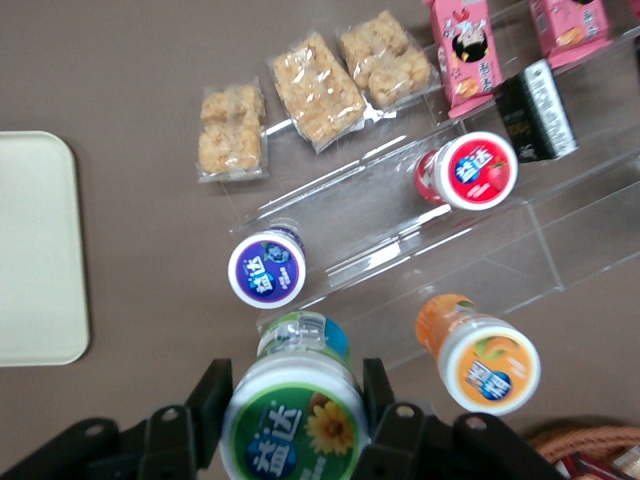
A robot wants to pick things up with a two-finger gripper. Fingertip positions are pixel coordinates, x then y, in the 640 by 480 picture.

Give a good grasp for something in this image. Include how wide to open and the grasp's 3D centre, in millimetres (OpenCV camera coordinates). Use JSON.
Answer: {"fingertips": [[234, 233], [310, 295]], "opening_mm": 77, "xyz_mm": [-41, 19, 303]}

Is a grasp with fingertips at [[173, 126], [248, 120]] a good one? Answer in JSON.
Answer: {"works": false, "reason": "finger_hits_object"}

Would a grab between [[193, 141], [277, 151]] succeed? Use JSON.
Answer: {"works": true}

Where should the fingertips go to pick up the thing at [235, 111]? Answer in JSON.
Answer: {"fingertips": [[194, 135], [274, 131]]}

